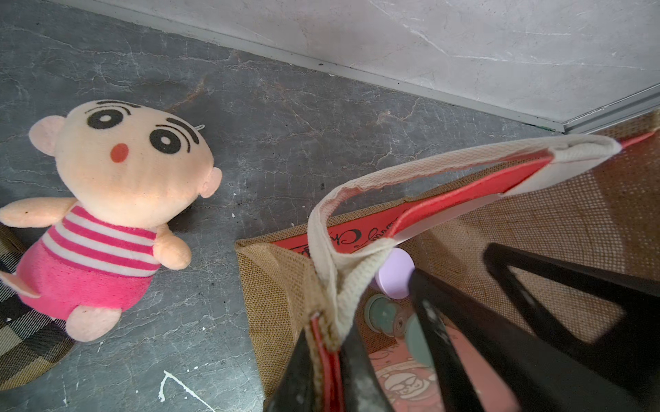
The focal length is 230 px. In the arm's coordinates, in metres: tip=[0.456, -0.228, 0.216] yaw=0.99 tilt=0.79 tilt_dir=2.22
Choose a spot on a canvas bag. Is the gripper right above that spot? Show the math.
Canvas bag: at (574, 220)
Where the gripper would land: (277, 287)
Error right in the image ≈ 0.181 m
Error up in the image ≈ 0.050 m
Image right, in the arm's axes = (cos(yaw), sin(yaw)) = (cos(0.99), sin(0.99)) = (0.549, 0.836)
Image up, in the arm's axes = (-sin(yaw), cos(yaw)) = (-0.836, 0.549)
Move = error right × image right + error up × image up = 0.181 × (0.549, 0.836) + 0.050 × (-0.836, 0.549) = (0.058, 0.179) m
Target = tip + move = (0.456, -0.228) + (0.058, 0.179) = (0.514, -0.049) m
Length of the move = √(0.058² + 0.179²) = 0.188 m
Lined up (within 0.02 m)? 0.188 ≥ 0.02, so no
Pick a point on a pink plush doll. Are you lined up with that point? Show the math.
Pink plush doll: at (134, 159)
Where the gripper would land: (277, 287)
Error right in the image ≈ -0.125 m
Error up in the image ≈ 0.099 m
Image right, in the arm's axes = (cos(yaw), sin(yaw)) = (cos(0.99), sin(0.99)) = (0.549, 0.836)
Image up, in the arm's axes = (-sin(yaw), cos(yaw)) = (-0.836, 0.549)
Move = error right × image right + error up × image up = -0.125 × (0.549, 0.836) + 0.099 × (-0.836, 0.549) = (-0.151, -0.050) m
Target = tip + move = (0.456, -0.228) + (-0.151, -0.050) = (0.305, -0.278) m
Length of the move = √((-0.151)² + (-0.050)²) = 0.159 m
Lined up (within 0.02 m)? 0.159 ≥ 0.02, so no
